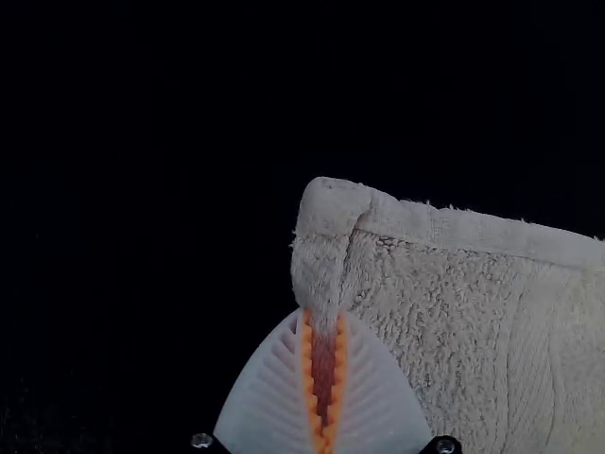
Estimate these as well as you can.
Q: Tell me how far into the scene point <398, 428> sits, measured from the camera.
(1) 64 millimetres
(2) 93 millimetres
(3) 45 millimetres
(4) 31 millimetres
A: (2)
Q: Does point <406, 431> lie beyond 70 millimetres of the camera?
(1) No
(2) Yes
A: (2)
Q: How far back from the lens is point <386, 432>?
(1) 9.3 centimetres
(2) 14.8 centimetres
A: (1)
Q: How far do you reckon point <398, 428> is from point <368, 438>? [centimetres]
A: 0.6 centimetres.
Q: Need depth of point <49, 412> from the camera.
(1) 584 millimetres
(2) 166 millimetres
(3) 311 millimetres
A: (2)
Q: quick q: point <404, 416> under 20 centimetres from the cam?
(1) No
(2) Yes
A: (2)
